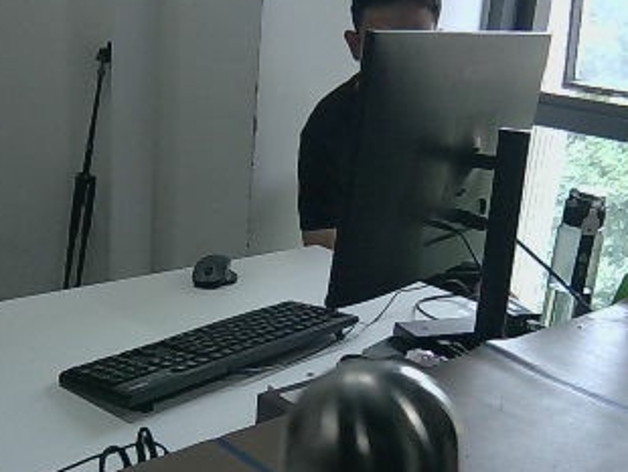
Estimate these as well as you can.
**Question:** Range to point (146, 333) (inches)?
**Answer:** 53.6 inches or so.

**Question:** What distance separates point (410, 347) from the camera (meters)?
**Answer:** Maybe 1.356 meters.

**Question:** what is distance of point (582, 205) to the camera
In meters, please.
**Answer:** I'd estimate 1.400 meters.

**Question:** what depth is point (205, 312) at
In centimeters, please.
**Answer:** 145.6 centimeters from the camera.

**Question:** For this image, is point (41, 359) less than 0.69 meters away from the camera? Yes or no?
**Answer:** No

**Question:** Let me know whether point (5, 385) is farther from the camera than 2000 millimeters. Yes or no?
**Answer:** No

